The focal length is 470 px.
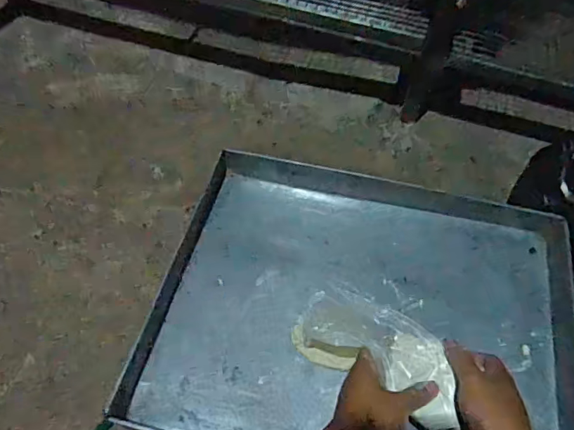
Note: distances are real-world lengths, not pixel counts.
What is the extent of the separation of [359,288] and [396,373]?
17.4 centimetres

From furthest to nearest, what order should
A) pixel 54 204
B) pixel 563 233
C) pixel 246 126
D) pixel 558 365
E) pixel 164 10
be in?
pixel 164 10
pixel 246 126
pixel 54 204
pixel 563 233
pixel 558 365

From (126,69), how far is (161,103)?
4.57 inches

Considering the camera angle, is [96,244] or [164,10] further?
[164,10]

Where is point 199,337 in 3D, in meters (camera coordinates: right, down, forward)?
(-0.112, 0.159, 0.600)

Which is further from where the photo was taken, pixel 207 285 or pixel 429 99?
pixel 429 99

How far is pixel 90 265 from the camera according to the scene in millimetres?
644

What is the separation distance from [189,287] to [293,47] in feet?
1.899

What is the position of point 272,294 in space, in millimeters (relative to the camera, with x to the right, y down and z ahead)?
(-20, 108, 637)

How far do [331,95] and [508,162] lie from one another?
32.9 cm

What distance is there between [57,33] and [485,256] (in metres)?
0.903

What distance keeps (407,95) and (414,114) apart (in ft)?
0.151

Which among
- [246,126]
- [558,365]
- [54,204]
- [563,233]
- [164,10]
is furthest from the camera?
[164,10]

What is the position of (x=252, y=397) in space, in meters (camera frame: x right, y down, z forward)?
(-0.041, 0.220, 0.557)

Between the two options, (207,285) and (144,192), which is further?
(144,192)

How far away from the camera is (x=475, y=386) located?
44.3 centimetres

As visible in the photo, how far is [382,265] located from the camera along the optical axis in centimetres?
67.5

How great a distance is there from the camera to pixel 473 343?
613mm

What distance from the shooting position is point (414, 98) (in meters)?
0.874

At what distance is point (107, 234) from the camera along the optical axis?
68.8 cm

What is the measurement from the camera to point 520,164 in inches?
30.33

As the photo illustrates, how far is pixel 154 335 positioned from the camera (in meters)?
0.595

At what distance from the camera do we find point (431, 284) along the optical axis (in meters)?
0.655
